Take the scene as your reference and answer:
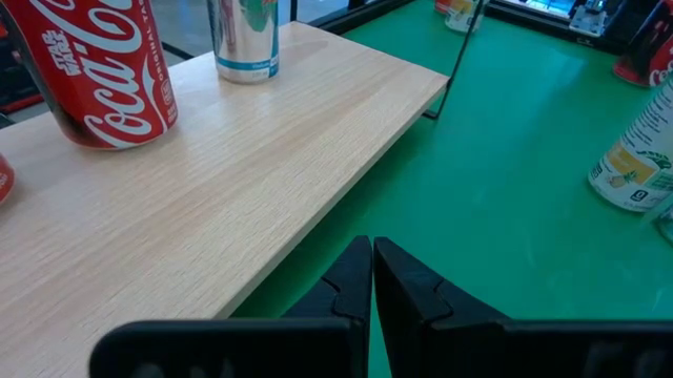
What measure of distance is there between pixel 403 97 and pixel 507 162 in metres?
0.13

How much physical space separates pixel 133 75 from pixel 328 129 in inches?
5.02

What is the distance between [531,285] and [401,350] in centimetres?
20.4

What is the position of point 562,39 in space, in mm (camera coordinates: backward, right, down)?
(-628, 415, -286)

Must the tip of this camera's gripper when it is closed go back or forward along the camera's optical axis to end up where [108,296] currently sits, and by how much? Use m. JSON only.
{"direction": "forward", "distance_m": 0.033}

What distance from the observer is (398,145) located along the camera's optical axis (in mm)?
337

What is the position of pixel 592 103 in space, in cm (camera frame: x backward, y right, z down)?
(-45.0, 33.8, -11.9)

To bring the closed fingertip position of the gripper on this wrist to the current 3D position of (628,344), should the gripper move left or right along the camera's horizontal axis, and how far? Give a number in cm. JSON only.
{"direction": "right", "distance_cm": 2.0}

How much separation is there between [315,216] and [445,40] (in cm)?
46.8

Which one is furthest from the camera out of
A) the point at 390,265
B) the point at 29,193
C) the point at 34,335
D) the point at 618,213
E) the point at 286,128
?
the point at 618,213

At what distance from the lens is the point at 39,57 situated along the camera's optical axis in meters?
0.16

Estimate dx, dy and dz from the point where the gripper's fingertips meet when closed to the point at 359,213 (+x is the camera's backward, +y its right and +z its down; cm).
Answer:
(-15.4, 0.5, -0.3)

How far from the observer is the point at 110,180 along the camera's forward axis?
7.48 inches

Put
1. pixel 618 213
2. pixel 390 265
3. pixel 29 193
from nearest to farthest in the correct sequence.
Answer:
pixel 390 265, pixel 29 193, pixel 618 213

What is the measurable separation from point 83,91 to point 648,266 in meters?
0.40

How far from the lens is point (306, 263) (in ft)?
0.74

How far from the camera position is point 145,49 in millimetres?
180

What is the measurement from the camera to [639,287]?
0.25m

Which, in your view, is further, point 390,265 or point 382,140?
point 382,140

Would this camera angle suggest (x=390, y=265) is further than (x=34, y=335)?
No

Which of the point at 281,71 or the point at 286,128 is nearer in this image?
the point at 286,128

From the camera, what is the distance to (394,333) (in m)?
0.08

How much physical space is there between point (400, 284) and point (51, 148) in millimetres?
231

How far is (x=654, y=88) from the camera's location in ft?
1.64

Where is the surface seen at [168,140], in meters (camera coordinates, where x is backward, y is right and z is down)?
(-0.222, -0.112, -0.034)

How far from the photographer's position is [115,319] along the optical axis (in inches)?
5.39

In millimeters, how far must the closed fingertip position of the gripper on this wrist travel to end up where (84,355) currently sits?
115
